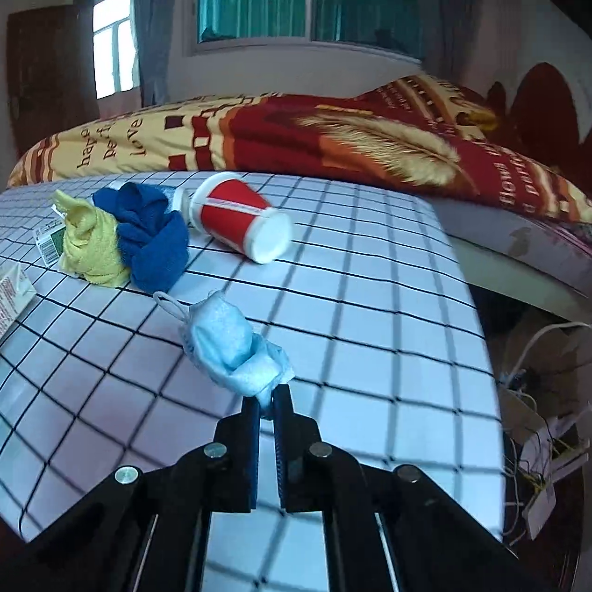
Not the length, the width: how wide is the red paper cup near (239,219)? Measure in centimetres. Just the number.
5.3

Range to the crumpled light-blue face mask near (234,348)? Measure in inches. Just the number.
3.9

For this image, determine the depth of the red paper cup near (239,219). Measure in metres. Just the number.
0.221

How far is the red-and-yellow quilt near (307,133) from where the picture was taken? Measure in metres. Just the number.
0.411

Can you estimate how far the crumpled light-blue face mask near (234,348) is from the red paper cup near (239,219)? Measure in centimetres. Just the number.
15.2

